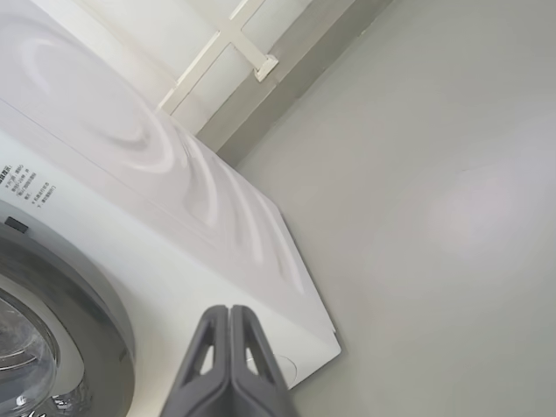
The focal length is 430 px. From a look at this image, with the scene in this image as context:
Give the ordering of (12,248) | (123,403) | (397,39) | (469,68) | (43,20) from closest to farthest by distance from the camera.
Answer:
(12,248) → (123,403) → (43,20) → (469,68) → (397,39)

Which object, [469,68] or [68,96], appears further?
[469,68]

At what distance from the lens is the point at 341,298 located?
72.4 centimetres

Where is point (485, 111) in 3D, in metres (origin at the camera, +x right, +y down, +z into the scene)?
(0.324, -0.149, 0.765)

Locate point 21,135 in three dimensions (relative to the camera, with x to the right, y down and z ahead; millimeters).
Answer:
(-234, -68, 378)

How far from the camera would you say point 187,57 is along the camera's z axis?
135.6 cm

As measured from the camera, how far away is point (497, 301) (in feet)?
1.80

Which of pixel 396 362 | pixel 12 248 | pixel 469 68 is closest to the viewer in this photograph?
pixel 12 248

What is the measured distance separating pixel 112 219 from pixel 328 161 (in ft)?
2.12

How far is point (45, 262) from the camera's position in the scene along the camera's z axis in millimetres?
374

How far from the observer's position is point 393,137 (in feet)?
2.92

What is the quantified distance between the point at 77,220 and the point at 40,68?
0.23 m

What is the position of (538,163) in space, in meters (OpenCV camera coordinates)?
(0.343, -0.056, 0.637)

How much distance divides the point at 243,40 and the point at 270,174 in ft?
1.41

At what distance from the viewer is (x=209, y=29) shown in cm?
133.5

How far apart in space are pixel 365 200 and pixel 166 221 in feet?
1.50

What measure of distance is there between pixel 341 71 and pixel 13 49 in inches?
33.70

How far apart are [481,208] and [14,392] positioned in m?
0.71

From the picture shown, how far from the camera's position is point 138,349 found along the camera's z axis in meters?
0.52

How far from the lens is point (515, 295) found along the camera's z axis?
0.54m

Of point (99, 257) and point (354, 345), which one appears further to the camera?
point (354, 345)

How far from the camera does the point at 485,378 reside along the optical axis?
0.50 m

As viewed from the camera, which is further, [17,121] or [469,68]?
[469,68]
